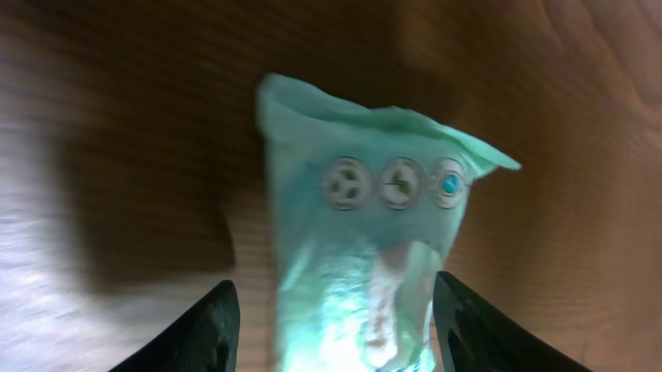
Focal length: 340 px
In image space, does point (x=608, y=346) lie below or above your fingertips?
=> Below
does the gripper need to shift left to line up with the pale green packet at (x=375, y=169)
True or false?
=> False
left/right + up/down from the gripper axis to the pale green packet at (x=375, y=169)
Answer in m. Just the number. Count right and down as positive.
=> 0.015, -0.032
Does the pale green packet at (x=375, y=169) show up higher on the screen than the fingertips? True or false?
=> True
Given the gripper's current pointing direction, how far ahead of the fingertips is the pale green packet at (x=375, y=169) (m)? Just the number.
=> 0.026
